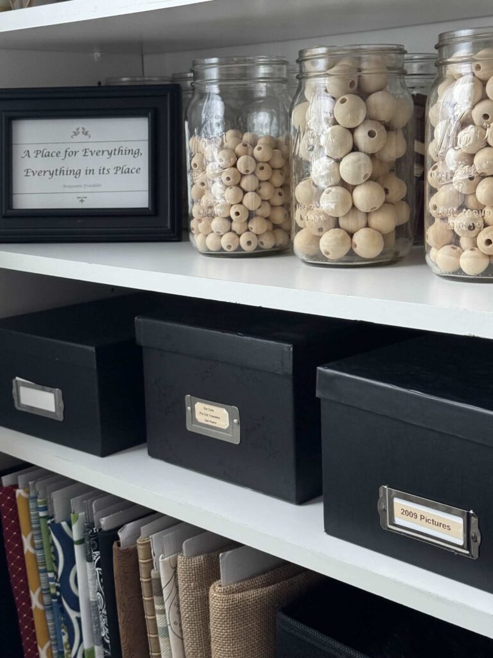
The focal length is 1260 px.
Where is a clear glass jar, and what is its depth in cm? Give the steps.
Position in the image: (352, 157)
Edges: (352, 47), (352, 264)
Apparent span = 264 - 47 = 217 px
Actual span ≈ 17.0 cm
Distance from the camera = focal length * actual span / apparent span = 1260 * 17.0 / 217 = 98.7 cm
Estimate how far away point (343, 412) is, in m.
0.97
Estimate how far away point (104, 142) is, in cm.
124.4
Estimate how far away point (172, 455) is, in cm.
114.7
